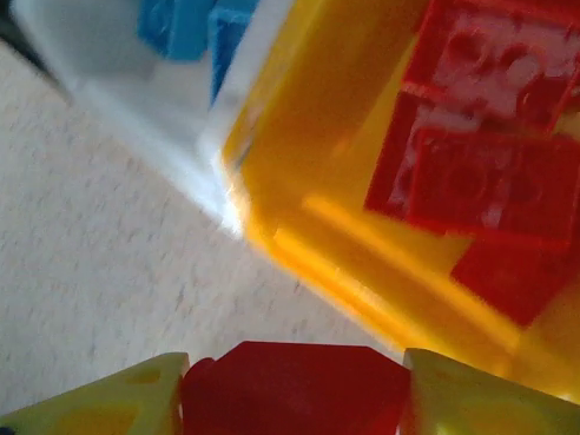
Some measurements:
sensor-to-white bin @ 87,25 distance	20.6cm
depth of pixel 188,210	25.3cm
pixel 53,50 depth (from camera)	20.1cm
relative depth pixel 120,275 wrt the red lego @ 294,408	20.2cm
